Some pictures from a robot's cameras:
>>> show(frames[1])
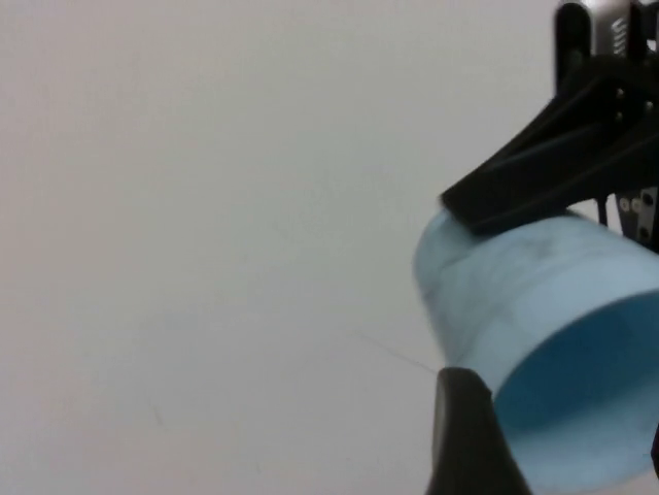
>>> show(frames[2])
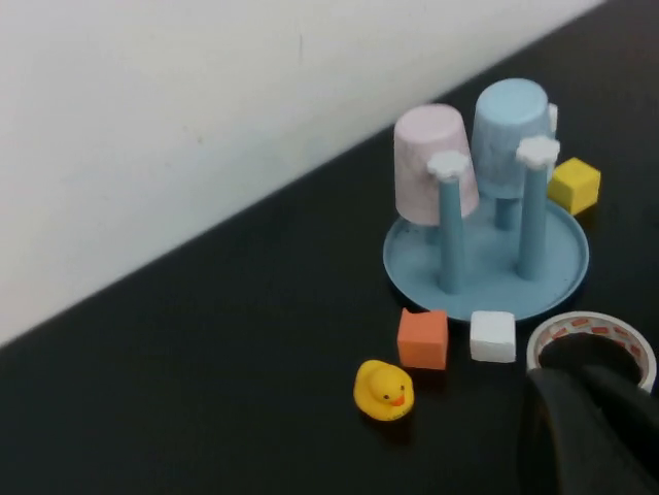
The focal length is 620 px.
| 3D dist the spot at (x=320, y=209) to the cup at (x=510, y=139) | 0.249 m |
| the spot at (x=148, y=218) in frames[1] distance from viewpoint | 0.396 m |
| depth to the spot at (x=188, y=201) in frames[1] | 0.400 m |
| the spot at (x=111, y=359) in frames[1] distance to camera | 0.393 m |
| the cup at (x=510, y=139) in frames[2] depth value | 0.536 m |
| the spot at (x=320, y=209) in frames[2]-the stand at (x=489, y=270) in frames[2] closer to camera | the stand at (x=489, y=270) in frames[2] |
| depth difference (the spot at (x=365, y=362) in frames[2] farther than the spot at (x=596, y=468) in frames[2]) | 0.461 m |
